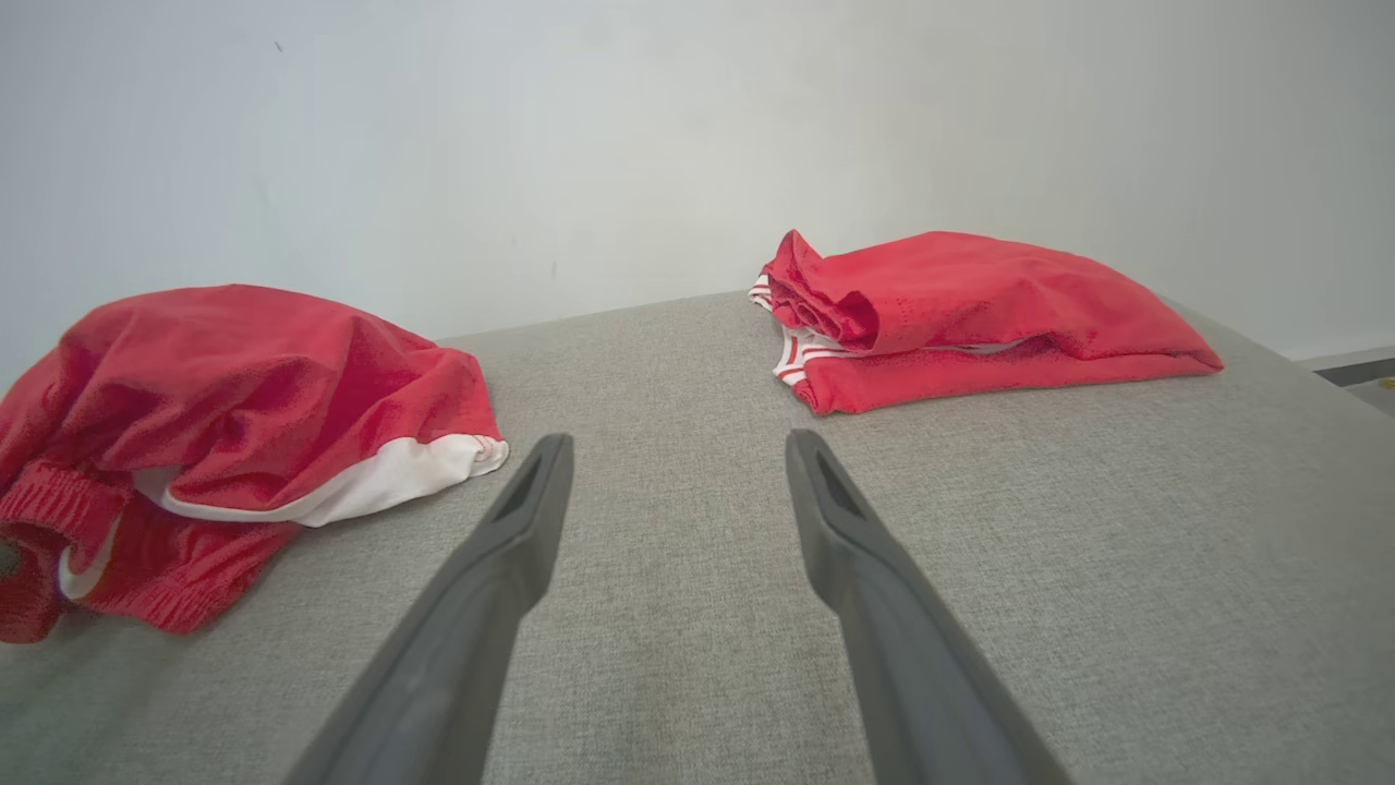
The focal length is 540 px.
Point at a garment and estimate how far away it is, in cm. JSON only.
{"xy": [239, 405], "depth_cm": 21.0}
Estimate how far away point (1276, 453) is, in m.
0.221
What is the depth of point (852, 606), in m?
0.078
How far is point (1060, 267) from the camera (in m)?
0.300
